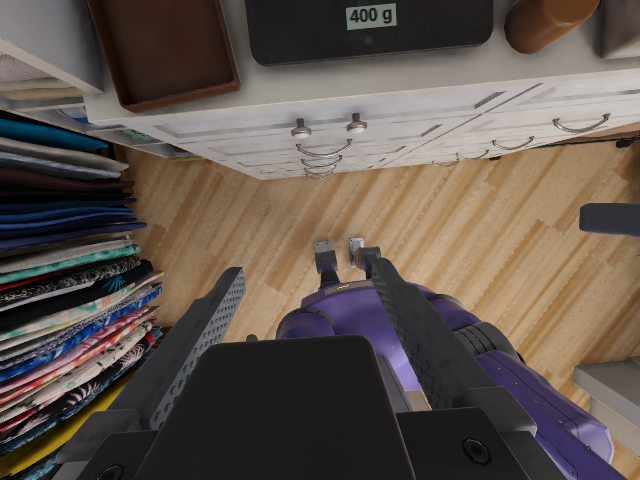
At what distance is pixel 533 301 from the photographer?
163.9 centimetres

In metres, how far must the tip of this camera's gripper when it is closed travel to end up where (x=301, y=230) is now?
1.382

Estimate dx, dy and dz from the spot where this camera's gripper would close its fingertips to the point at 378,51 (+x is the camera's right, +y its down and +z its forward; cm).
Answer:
(8.0, -25.4, 15.3)

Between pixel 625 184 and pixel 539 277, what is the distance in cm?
72.2

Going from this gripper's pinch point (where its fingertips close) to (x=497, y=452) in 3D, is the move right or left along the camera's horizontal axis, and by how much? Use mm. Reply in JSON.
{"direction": "right", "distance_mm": 40}

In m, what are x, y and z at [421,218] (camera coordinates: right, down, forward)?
(0.604, -0.128, 1.547)

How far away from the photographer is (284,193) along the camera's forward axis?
1.509m

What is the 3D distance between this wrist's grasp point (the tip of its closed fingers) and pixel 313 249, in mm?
1395

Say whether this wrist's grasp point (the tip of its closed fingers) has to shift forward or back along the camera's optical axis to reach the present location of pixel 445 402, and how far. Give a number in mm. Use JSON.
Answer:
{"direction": "back", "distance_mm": 93}

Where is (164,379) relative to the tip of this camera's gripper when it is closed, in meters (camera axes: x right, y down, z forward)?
(-0.041, 0.022, -0.085)

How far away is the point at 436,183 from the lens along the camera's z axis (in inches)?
59.78

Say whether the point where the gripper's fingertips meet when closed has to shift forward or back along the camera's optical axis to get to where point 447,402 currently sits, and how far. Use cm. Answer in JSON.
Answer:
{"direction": "back", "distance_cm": 9.4}

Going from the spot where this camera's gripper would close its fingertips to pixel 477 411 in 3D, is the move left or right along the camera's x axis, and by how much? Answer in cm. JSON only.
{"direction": "right", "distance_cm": 4.1}

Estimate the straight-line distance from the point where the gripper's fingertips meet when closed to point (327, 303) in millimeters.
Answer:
542

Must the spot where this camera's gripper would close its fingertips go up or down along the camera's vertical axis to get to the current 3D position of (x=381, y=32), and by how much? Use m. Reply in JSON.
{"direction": "up", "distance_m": 0.275}

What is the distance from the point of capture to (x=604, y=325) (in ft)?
5.488

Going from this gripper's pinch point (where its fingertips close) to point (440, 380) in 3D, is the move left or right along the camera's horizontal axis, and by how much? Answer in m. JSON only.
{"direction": "right", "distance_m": 0.043}

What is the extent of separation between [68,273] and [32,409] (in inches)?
16.55

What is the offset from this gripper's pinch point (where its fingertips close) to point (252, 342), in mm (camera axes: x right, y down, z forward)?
(-5, -3, -119)

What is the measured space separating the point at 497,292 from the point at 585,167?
0.880 metres
